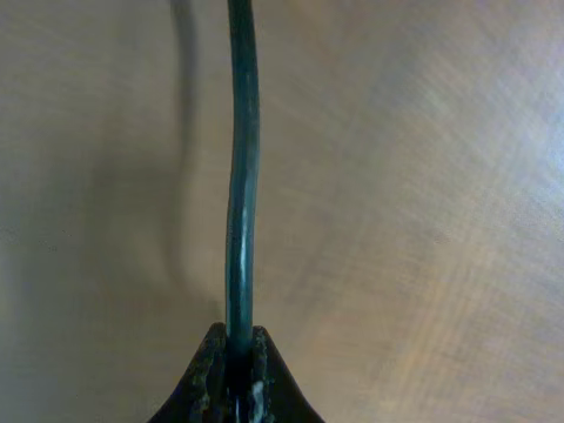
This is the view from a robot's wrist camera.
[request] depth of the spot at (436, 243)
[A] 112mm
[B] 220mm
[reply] [A] 112mm
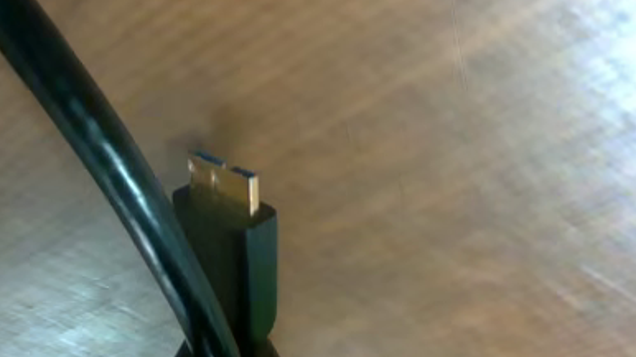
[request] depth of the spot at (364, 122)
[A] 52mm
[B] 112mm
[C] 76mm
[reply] [C] 76mm
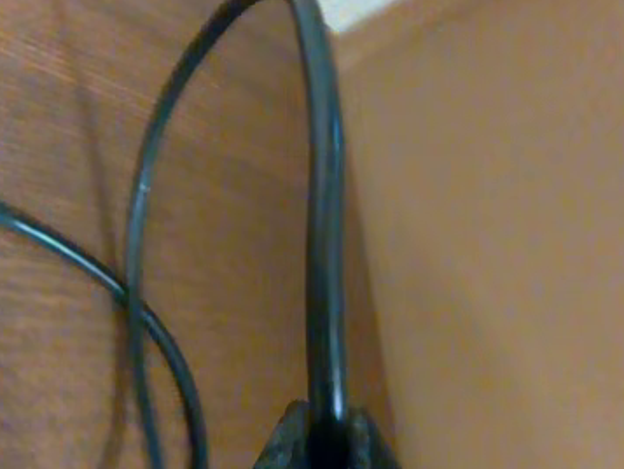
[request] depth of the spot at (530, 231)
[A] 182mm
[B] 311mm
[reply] [B] 311mm
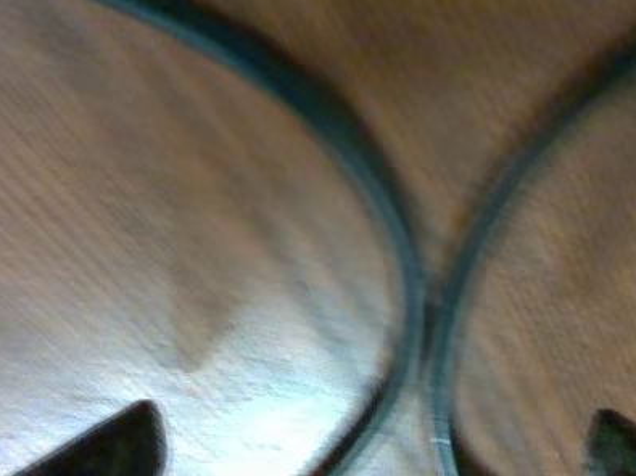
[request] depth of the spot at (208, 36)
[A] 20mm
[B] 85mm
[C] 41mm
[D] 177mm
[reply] [B] 85mm
